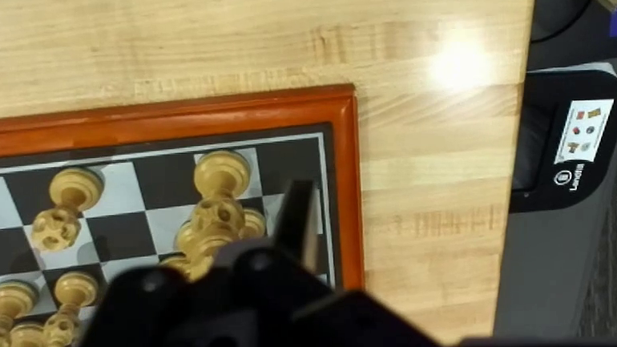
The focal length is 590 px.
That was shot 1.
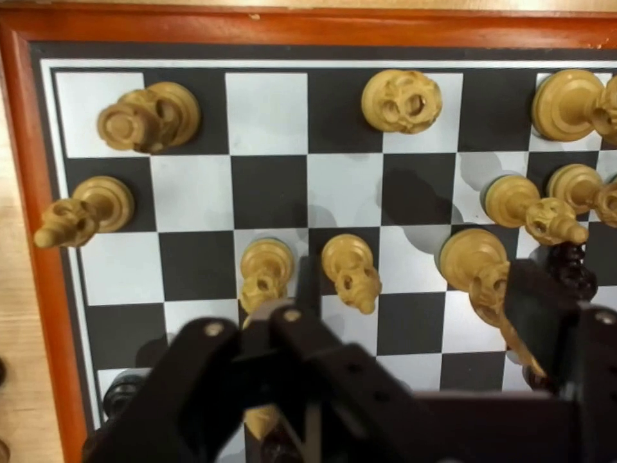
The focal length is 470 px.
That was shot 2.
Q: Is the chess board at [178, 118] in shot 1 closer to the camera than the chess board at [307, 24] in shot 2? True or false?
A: False
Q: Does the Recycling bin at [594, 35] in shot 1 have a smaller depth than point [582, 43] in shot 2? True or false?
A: False
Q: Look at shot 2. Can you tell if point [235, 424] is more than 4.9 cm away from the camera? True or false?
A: True
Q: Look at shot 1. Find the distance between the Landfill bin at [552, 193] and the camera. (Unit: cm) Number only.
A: 106.6
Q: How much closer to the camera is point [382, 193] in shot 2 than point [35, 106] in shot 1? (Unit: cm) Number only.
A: 13.8
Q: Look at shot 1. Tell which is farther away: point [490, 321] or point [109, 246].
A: point [490, 321]
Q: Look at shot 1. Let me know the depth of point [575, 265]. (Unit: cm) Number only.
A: 192.7
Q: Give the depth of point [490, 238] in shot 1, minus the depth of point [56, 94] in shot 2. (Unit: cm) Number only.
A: 24.5
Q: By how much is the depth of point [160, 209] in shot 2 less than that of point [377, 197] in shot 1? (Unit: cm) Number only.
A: 19.7
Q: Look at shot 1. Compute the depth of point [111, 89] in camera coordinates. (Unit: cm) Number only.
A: 38.5
